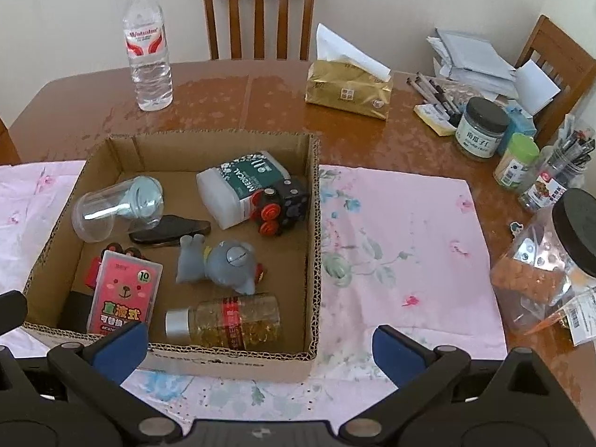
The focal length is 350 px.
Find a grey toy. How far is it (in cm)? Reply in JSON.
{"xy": [229, 264], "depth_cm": 28.4}
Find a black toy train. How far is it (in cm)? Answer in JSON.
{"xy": [279, 205], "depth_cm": 32.8}
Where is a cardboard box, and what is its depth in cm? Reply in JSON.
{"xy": [172, 158], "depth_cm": 40.6}
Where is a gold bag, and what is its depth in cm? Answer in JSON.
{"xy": [344, 86], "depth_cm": 47.5}
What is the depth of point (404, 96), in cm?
54.6
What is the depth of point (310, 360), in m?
0.226
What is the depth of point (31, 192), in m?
0.426
